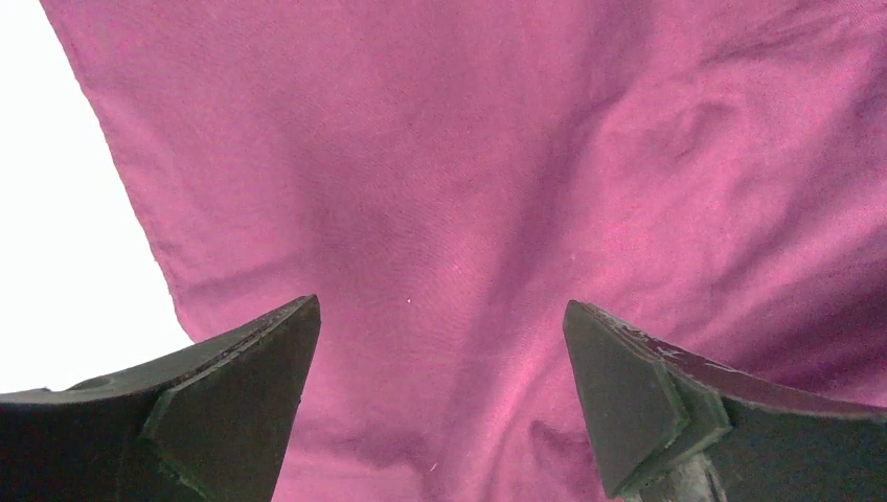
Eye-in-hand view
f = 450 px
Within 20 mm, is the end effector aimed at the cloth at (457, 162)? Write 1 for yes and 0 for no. 0
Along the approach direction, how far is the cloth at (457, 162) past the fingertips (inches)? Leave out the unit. 4.8
